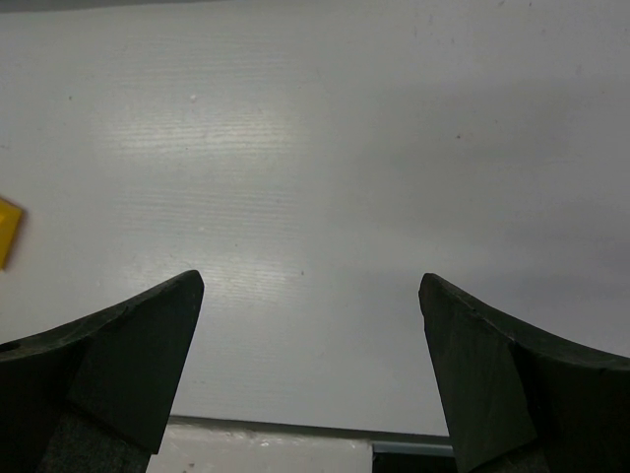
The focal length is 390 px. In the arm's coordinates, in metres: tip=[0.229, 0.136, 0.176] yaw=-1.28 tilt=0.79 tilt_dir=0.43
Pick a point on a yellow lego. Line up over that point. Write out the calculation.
Yellow lego: pixel (10, 212)
Going straight down, the gripper lands at: (346, 237)
Offset right in the picture ≈ -0.291 m
Offset up in the picture ≈ 0.018 m
Picture right, in the arm's axes = (cos(yaw), sin(yaw)) = (cos(-1.28), sin(-1.28)) = (0.287, -0.958)
Picture up, in the arm's axes = (-sin(yaw), cos(yaw)) = (0.958, 0.287)
Move = offset right · picture right + offset up · picture up = -0.291 · (0.287, -0.958) + 0.018 · (0.958, 0.287) = (-0.066, 0.284) m
Target = tip + move = (0.229, 0.136) + (-0.066, 0.284) = (0.163, 0.420) m
Length of the move = √((-0.066)² + 0.284²) = 0.292 m
Lined up before moving (within 0.02 m)? 0.292 ≥ 0.02, so no
